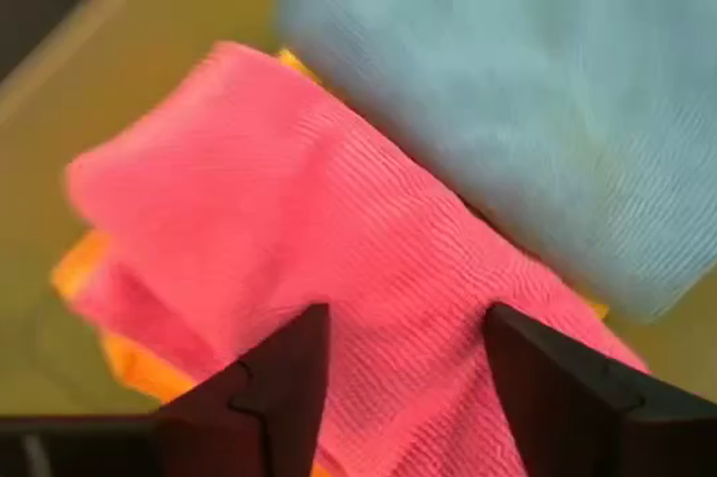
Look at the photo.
(1) Figure out whether the pink towel @ column 267, row 211 lies left or right of the hand.
Solution: left
(2) What's the left-right separation from the fingertips to the sky blue towel @ column 600, row 113?
Solution: right by 5.6 centimetres
(3) quick one: wrist camera frame, up or down for the fingers to point at the pink towel @ column 267, row 211
Solution: up
(4) fingertips to the sky blue towel @ column 600, row 113, forward component along the gripper's axis only?
Solution: about 3.5 centimetres
